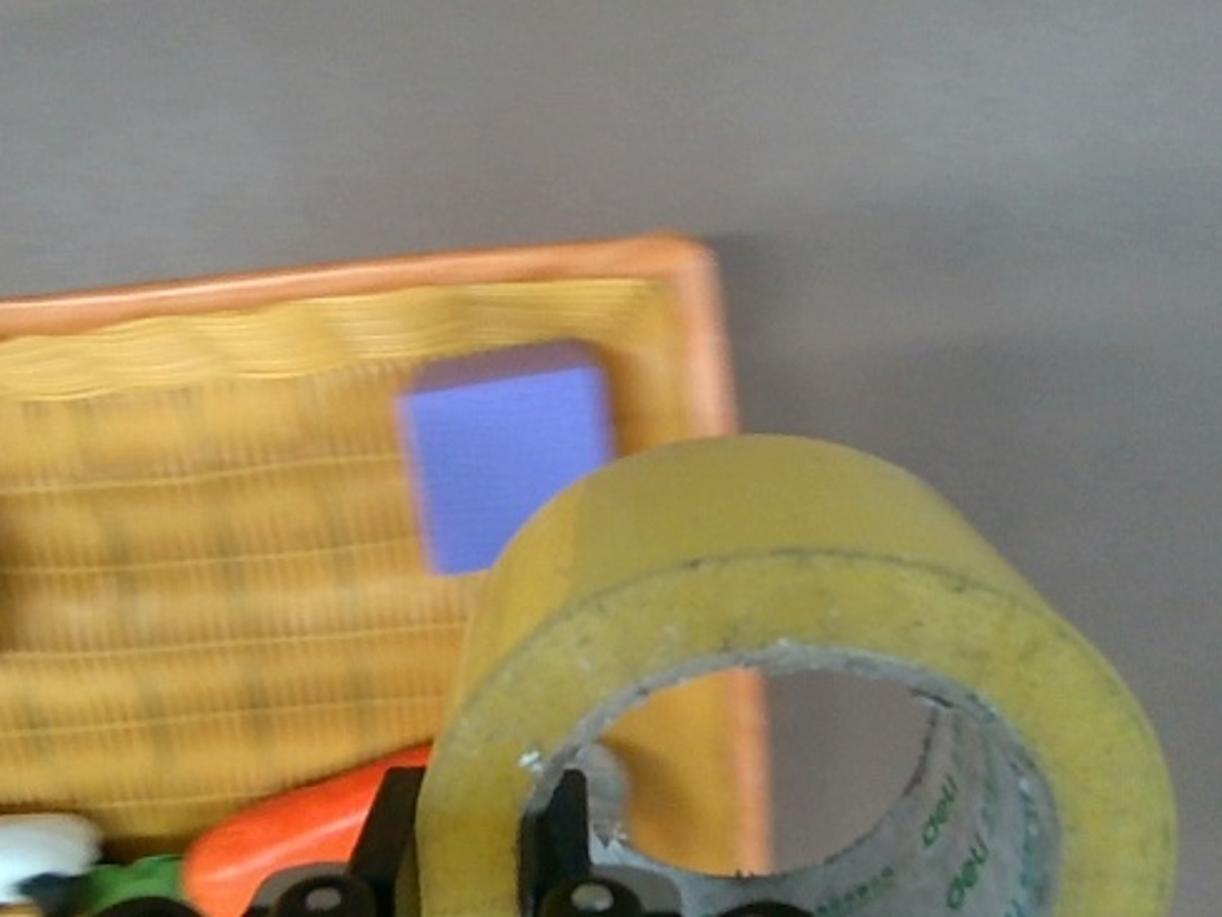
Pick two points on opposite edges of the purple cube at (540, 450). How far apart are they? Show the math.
Real span: about 6.2 cm
Opposite edges: (416, 476), (612, 436)
Apparent span = sqrt((612 - 416)^2 + (476 - 436)^2) = 200 px
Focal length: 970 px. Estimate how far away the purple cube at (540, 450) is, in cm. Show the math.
Depth = focal length * real span / apparent span = 970 * 6.2 / 200 = 30.1 cm
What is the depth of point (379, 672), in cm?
38.9
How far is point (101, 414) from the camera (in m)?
0.36
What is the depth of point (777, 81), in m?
0.34
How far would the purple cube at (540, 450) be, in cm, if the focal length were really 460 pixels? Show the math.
Depth = focal length * real span / apparent span = 460 * 6.2 / 200 = 14.3 cm
